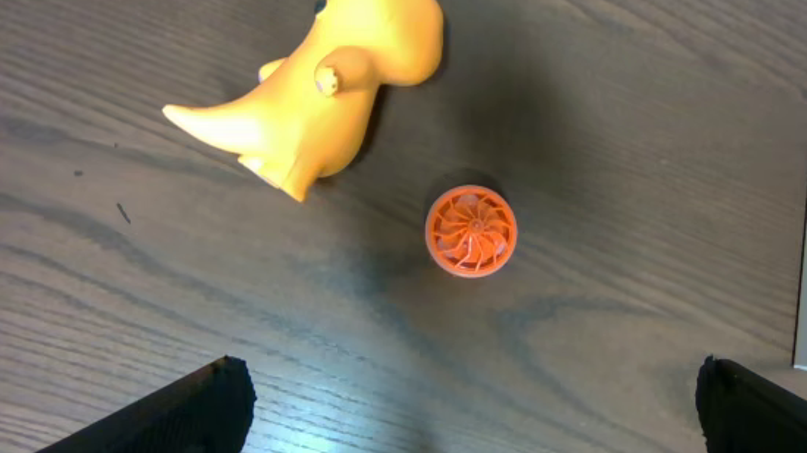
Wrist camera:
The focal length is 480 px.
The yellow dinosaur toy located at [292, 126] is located 171 millimeters from the end effector's fingertips.
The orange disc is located 167 millimeters from the end effector's fingertips.
